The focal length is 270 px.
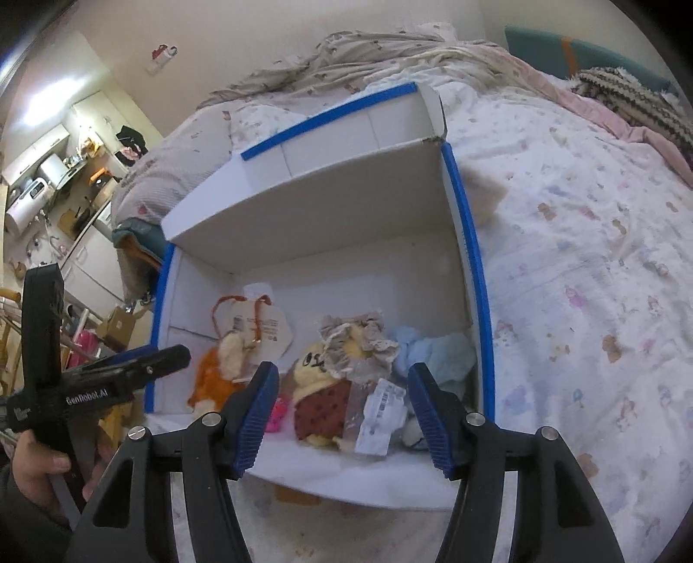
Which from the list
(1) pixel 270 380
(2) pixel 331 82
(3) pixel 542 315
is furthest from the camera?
(2) pixel 331 82

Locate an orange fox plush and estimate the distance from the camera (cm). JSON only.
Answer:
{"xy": [212, 381], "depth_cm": 24.9}

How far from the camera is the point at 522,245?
26.1cm

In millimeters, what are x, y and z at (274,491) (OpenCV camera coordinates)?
(-77, 212, 232)

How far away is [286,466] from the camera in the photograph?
16.5cm

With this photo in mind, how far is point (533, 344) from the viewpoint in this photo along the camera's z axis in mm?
209

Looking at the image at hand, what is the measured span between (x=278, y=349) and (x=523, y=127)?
662mm

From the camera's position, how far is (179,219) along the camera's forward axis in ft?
1.011

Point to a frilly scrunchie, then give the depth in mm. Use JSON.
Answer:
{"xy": [372, 360], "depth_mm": 196}

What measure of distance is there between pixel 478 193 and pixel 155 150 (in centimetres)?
99.8

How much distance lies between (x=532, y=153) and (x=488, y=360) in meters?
0.470

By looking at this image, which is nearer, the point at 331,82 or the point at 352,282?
the point at 352,282

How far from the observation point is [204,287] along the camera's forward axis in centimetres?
34.1

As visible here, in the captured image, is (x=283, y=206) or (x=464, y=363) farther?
(x=283, y=206)

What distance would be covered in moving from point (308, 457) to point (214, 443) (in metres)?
0.146

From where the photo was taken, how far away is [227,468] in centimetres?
6.0

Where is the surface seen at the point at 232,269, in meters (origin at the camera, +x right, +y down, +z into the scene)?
(-0.168, -0.047, 0.374)

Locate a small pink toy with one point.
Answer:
(277, 413)

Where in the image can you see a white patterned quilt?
(584, 259)

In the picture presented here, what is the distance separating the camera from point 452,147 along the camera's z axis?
43.8cm

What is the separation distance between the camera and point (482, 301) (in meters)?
0.121
